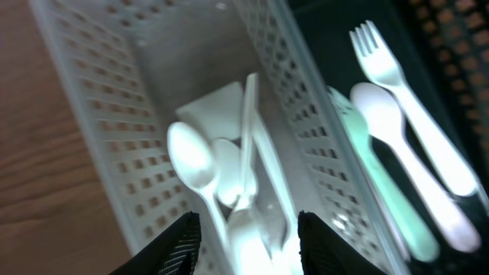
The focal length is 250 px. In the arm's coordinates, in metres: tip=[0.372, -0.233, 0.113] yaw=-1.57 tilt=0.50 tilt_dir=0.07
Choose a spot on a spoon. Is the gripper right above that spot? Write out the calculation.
Spoon: at (376, 103)
Where the gripper would land: (250, 184)
Offset right in the image ~ 0.101 m
Offset up in the image ~ 0.067 m
Image right, in the arm's axes = (cos(yaw), sin(yaw)) = (cos(-1.57), sin(-1.57)) = (0.001, -1.000)
Image up, in the arm's axes = (-sin(yaw), cos(yaw)) = (1.000, 0.001)
Move = offset right * image right + offset up * image up = 0.101 * (0.001, -1.000) + 0.067 * (1.000, 0.001) = (0.067, -0.101) m
Goal = tip + move = (0.372, -0.233) + (0.067, -0.101) = (0.439, -0.334) m
Length of the move = sqrt(0.067**2 + (-0.101)**2) = 0.121 m
Lined up (within 0.02 m)? 0.121 >= 0.02, so no
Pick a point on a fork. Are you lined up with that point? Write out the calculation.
Fork: at (379, 63)
Where the gripper would land: (250, 184)
Offset right in the image ~ 0.105 m
Offset up in the image ~ 0.100 m
Image right, in the arm's axes = (cos(yaw), sin(yaw)) = (cos(-1.57), sin(-1.57)) = (0.001, -1.000)
Image up, in the arm's axes = (-sin(yaw), cos(yaw)) = (1.000, 0.001)
Move = offset right * image right + offset up * image up = 0.105 * (0.001, -1.000) + 0.100 * (1.000, 0.001) = (0.100, -0.105) m
Goal = tip + move = (0.372, -0.233) + (0.100, -0.105) = (0.472, -0.338) m
Length of the move = sqrt(0.100**2 + (-0.105)**2) = 0.145 m
Lined up (within 0.02 m)? 0.145 >= 0.02, so no
